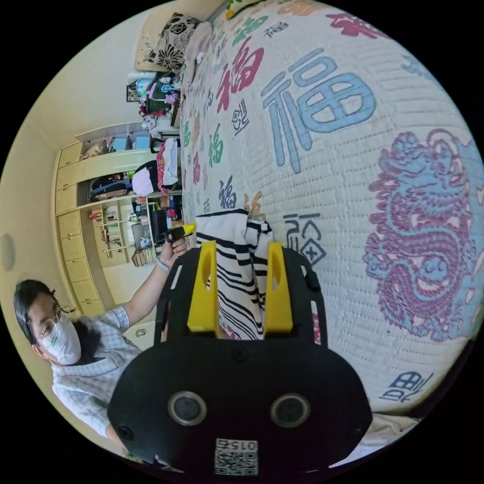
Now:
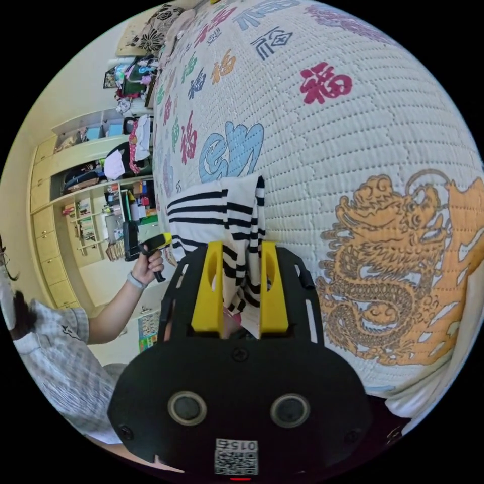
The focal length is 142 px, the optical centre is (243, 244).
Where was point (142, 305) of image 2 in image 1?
hidden
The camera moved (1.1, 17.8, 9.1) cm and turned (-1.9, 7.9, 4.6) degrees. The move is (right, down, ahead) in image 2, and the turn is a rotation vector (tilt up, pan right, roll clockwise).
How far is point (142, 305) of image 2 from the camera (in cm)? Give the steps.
In image 1: hidden, so can't triangulate
Depth by eye ~ 156.4 cm
